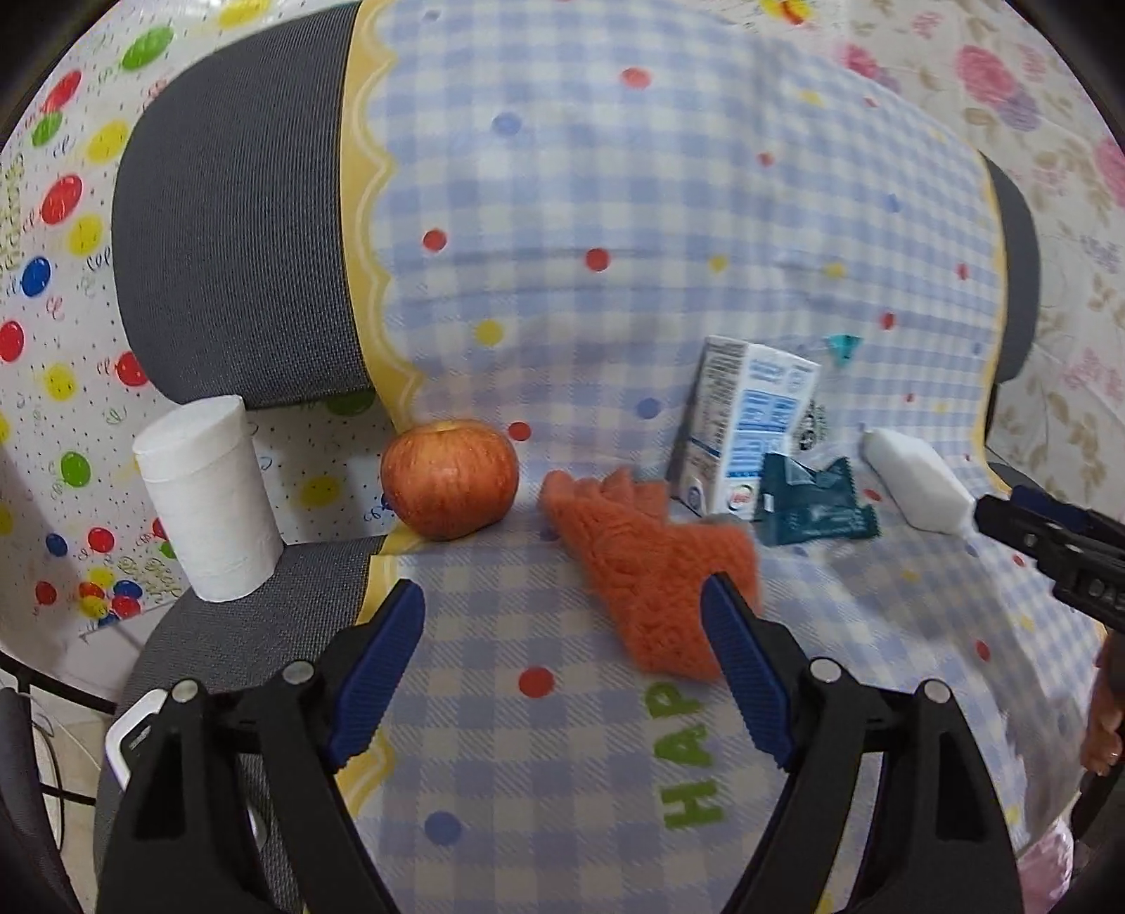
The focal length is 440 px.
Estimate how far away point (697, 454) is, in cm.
25.3
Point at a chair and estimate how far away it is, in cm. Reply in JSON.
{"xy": [231, 232], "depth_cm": 15.8}
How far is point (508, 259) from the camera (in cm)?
20.0
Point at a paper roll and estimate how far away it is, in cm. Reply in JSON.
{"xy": [203, 498], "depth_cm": 16.8}
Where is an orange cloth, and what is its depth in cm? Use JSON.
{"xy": [647, 562], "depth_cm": 18.4}
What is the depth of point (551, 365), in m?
0.244
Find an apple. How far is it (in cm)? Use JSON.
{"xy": [451, 477], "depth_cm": 22.6}
